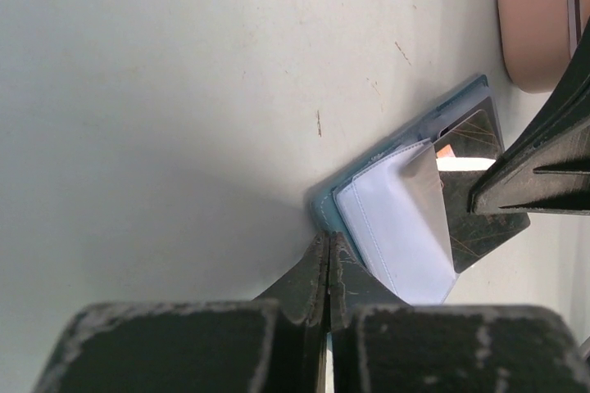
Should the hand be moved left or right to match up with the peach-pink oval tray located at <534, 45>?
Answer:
right
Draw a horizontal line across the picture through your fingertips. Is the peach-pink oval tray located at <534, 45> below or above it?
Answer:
above
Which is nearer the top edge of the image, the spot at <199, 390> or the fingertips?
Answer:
the fingertips
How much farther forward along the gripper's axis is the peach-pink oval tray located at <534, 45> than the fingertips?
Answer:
5.5 in
